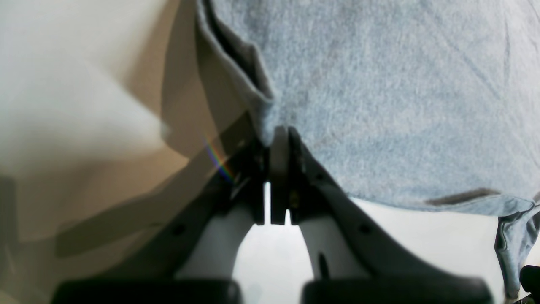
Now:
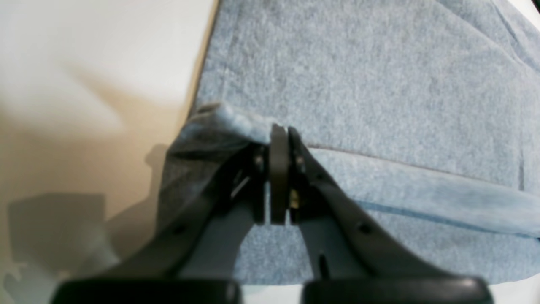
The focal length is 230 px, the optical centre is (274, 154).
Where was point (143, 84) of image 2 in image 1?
out of view
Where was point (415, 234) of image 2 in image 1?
[449, 98]
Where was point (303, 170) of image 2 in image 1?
on the gripper
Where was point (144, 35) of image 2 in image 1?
out of view
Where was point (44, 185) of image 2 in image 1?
out of view
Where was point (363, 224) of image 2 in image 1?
on the gripper
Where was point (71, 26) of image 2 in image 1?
out of view
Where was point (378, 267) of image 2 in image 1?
on the gripper
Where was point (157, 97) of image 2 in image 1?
out of view
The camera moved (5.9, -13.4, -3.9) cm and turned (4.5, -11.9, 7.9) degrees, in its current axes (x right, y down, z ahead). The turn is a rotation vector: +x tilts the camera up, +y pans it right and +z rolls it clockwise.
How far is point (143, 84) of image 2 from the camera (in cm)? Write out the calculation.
Same point in image 1: out of view, so can't triangulate
Estimated depth: about 15.0 cm
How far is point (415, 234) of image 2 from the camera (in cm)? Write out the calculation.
Same point in image 1: (449, 98)
Lens distortion: small
Corrected for the turn = (449, 98) rotated by (-4.5, 11.9, -7.9) degrees = (523, 76)
Disparity in y = 76 - 234 = -158 px
Pixels from centre = 76 - 154 = -78 px
Depth = (focal length * move down - pixels from centre * move ahead) / disparity = (230 * (-13.4) - (-78) * (-3.9)) / (-158) = (-3082 - 304.2) / (-158) = -3386.2 / (-158) = 21.4 cm
